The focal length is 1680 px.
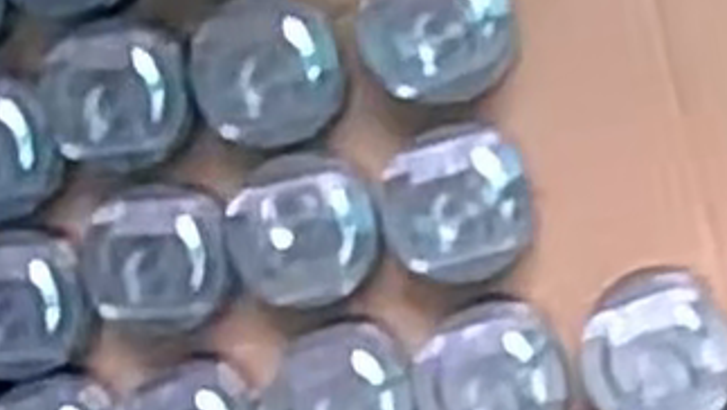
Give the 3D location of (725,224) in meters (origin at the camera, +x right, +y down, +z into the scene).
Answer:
(0.199, 0.011, 0.910)

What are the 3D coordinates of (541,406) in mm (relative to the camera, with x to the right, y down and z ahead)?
(96, 109, 906)

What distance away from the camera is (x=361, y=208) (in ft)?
3.035

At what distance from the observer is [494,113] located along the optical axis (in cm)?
94.4

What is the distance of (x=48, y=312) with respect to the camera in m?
0.964

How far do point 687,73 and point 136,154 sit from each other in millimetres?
310

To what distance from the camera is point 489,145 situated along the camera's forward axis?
90.3cm

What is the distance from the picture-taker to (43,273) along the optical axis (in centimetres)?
96.1

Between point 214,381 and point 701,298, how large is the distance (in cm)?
28.0

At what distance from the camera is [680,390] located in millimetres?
880

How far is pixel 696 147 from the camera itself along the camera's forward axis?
0.912 metres

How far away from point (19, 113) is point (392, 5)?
0.224m

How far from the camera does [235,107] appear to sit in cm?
92.3

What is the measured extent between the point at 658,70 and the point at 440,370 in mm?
203

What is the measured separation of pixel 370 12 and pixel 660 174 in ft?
0.608

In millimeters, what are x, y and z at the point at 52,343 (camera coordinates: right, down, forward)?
(-177, 79, 966)

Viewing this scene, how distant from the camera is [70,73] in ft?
3.067

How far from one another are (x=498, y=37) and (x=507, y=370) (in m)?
0.179

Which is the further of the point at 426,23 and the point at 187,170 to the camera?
the point at 187,170
